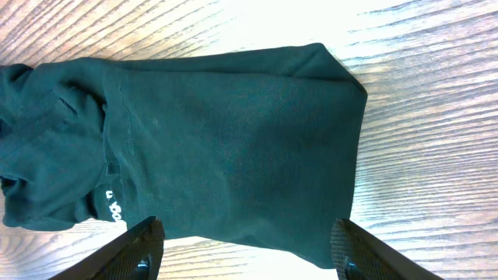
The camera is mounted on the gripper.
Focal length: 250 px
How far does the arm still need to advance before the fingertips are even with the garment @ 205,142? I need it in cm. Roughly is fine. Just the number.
10
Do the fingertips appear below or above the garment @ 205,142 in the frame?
below
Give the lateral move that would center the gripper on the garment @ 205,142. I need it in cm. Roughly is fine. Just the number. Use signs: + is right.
-3
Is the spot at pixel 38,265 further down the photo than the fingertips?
yes
